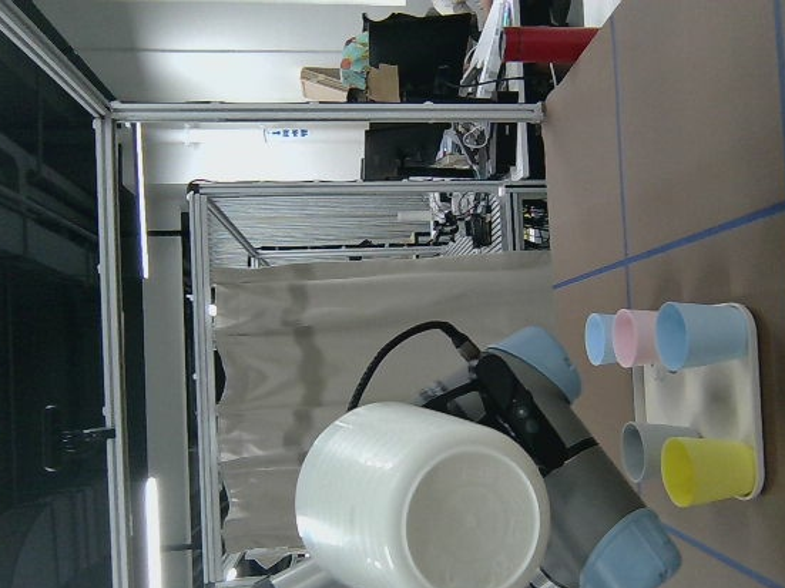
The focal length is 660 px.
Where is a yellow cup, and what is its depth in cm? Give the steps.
Location: (704, 470)
Endpoints: (708, 439), (708, 501)
Span in the image = 501 - 439 = 62 px
True span ≈ 6.6 cm
Depth = focal length · true span / span in the image = 660 · 6.6 / 62 = 70.3 cm
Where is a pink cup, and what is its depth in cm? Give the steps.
Location: (634, 326)
Endpoints: (634, 310), (636, 364)
Span in the image = √((636 - 634)² + (364 - 310)²) = 54 px
True span ≈ 6.8 cm
Depth = focal length · true span / span in the image = 660 · 6.8 / 54 = 83.1 cm
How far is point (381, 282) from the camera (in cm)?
198.4
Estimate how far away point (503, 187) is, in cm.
205.4
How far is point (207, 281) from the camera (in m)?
1.954
